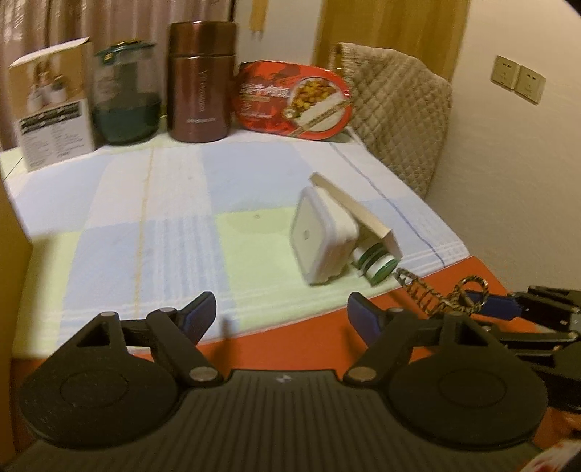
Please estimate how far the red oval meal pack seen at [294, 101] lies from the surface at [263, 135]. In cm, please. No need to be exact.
I'd say 8 cm.
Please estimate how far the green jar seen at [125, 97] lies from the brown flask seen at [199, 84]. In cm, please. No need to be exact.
I'd say 12 cm.
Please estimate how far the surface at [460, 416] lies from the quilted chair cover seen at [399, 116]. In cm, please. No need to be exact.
I'd say 69 cm.
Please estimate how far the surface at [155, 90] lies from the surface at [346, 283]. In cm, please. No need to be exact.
I'd say 40 cm.
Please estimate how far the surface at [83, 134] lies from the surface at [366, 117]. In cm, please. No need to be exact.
I'd say 56 cm.
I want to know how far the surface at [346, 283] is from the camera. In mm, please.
The depth is 229 mm.
